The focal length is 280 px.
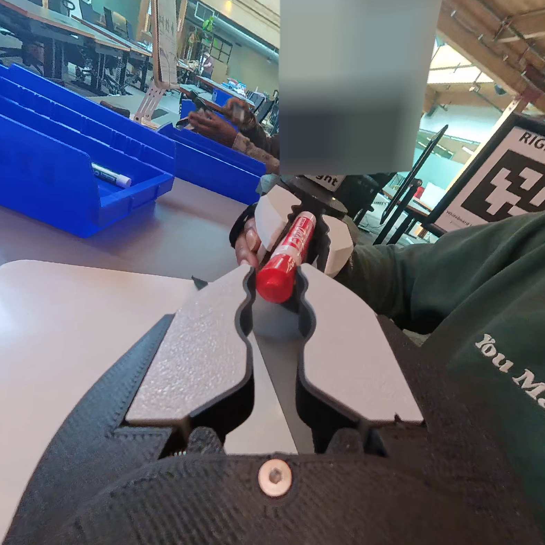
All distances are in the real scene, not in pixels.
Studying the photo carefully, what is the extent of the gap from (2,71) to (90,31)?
13.745 feet

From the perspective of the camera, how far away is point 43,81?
0.437 metres

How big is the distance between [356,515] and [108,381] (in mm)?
63

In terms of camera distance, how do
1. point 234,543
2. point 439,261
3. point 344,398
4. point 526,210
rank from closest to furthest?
point 234,543
point 344,398
point 439,261
point 526,210

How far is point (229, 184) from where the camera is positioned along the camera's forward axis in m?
0.658

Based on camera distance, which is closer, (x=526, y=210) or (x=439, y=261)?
(x=439, y=261)

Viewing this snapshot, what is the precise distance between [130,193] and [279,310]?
24.2 centimetres

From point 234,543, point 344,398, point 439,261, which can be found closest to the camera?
point 234,543

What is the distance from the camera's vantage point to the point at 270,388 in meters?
0.262

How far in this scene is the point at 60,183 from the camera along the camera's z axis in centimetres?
29.4

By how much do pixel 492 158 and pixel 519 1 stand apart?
5262 mm

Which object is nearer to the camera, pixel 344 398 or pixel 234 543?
pixel 234 543

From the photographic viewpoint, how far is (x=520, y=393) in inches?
9.02

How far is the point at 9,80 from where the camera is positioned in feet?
1.434

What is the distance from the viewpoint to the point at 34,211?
320mm

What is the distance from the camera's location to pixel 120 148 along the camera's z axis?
1.540 ft

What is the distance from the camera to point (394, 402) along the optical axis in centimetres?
6.5

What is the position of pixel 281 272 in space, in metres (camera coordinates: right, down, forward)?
(0.005, 0.001, 0.128)

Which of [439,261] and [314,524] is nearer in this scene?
[314,524]

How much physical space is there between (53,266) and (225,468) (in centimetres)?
30.9

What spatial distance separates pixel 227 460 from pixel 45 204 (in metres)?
0.370

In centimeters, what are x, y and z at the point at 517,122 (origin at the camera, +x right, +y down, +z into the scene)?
(56.7, -34.1, 65.4)

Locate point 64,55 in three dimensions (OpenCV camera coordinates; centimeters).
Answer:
(-234.4, -243.0, 335.8)
